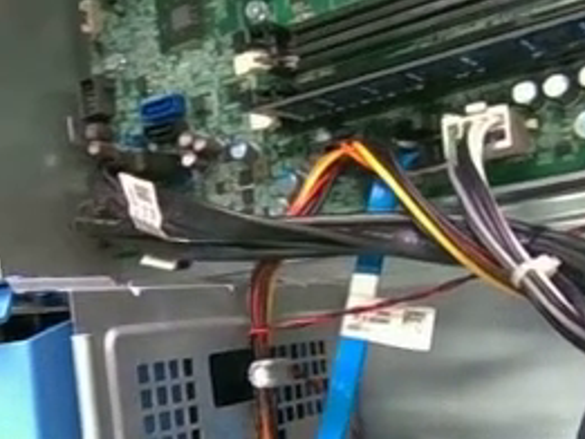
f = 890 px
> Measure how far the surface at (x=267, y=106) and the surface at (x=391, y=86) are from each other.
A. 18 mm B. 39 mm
B. 39 mm
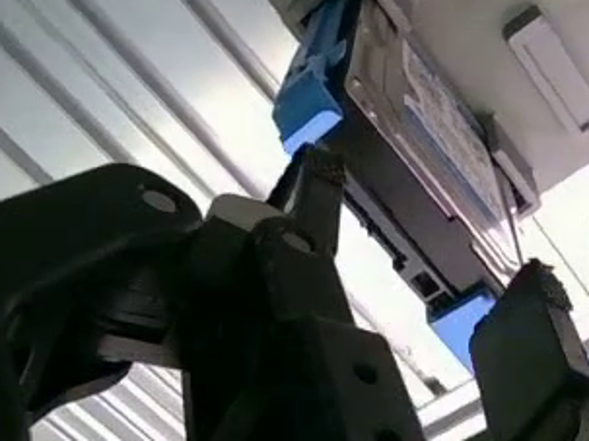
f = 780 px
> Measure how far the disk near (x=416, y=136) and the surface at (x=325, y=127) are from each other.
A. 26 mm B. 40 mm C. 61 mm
B. 40 mm
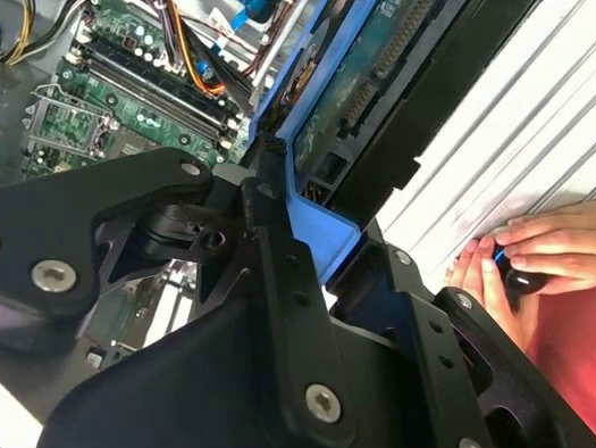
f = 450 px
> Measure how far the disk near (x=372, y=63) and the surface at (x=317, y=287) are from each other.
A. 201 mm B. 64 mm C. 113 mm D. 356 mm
B. 64 mm
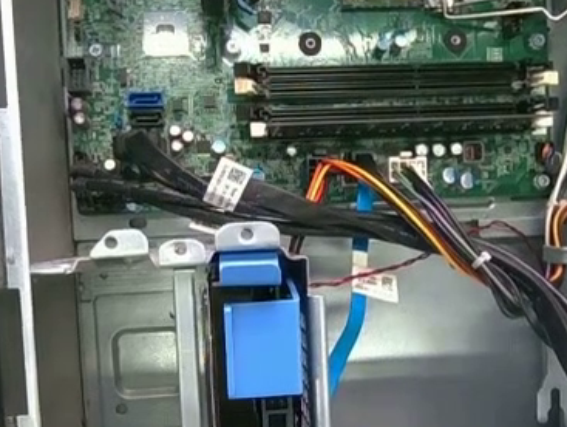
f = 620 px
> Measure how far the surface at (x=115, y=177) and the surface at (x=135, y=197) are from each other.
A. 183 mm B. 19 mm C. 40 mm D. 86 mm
B. 19 mm
